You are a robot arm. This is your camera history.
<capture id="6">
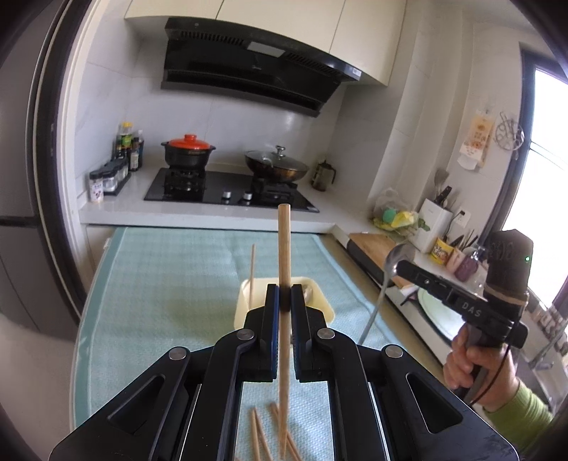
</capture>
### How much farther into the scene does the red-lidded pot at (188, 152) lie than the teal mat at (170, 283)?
about 0.302 m

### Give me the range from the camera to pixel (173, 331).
about 0.384 m

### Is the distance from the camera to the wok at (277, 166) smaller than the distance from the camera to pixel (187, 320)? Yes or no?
no

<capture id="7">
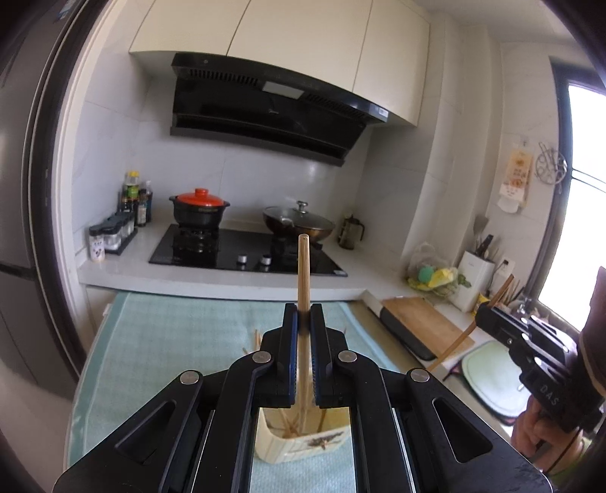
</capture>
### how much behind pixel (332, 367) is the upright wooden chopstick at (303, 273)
about 0.062 m

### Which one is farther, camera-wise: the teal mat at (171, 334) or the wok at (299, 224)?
the wok

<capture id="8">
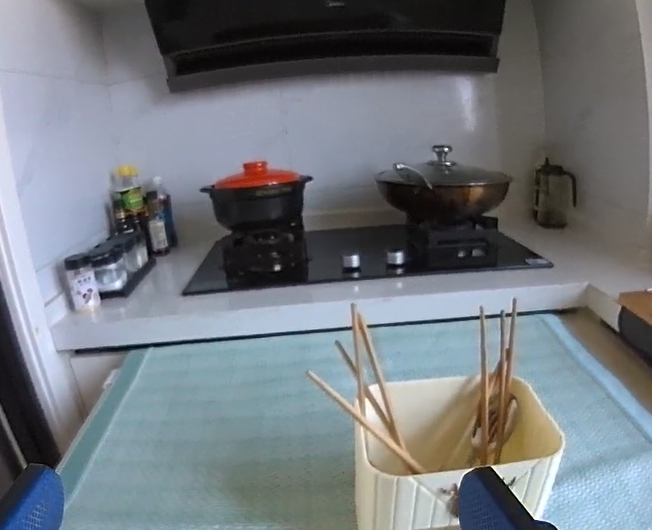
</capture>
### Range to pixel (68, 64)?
about 0.942 m

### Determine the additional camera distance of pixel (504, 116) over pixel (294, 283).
about 0.403 m

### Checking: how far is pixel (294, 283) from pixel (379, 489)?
about 0.610 m

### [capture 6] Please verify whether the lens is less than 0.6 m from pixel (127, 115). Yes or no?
no

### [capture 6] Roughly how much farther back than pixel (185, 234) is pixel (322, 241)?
about 0.216 m

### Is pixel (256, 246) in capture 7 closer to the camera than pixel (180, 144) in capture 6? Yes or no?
no

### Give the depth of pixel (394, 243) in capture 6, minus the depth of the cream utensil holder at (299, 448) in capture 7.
0.645 m

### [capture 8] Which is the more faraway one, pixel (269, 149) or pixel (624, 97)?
pixel (269, 149)

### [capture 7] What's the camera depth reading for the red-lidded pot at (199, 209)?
about 0.787 m

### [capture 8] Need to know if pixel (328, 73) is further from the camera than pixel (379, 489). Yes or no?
yes

